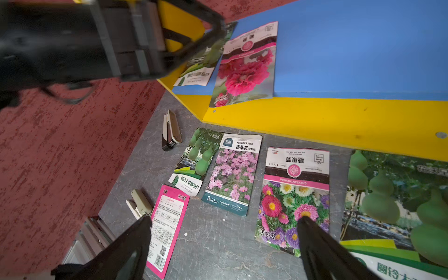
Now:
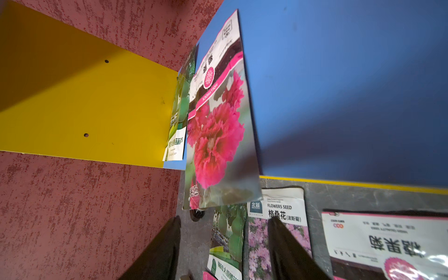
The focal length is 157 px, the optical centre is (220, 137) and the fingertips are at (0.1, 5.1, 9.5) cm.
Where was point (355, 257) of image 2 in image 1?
[277, 165]
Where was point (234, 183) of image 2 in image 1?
[258, 92]
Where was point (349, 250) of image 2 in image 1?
[276, 162]
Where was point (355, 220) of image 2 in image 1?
[283, 151]
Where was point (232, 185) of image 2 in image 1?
[257, 92]
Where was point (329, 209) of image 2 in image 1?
[273, 146]
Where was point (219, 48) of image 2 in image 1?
[261, 34]
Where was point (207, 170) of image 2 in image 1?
[239, 88]
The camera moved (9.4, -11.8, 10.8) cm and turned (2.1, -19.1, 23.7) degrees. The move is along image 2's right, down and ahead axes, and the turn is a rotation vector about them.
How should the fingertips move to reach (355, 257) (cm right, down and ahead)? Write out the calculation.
In image 1: (277, 165)
Lens distortion: small
Corrected for the turn = (277, 165) rotated by (-2.1, 19.1, -23.7) degrees = (356, 134)
Shift in y = 134 − 257 = -123 px
Pixels from centre = 134 − 137 = -3 px
Depth = (focal length × move down − pixels from centre × move ahead) / shift = (157 × (-11.8) − (-3) × 10.8) / (-123) = (-1852.6 − (-32.4)) / (-123) = -1820.2 / (-123) = 14.8 cm
Right of the camera ≈ 12.7 cm
Down from the camera ≈ 10.6 cm
Offset = (right, down, depth) − fingertips = (12.7, 10.6, 14.8) − (0.1, 5.1, 9.5) = (12.6, 5.5, 5.3) cm
Would the fingertips close on that exact spot? no
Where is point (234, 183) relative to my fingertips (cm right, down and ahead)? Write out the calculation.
In image 1: (258, 92)
Lens distortion: small, but non-square pixels can throw off triangulation
Depth ≈ 10.8 cm
Right of the camera ≈ 0.9 cm
Down from the camera ≈ 3.0 cm
Offset = (right, down, depth) − fingertips = (0.9, 3.0, 10.8) − (0.1, 5.1, 9.5) = (0.8, -2.1, 1.3) cm
Would the fingertips close on that exact spot? no
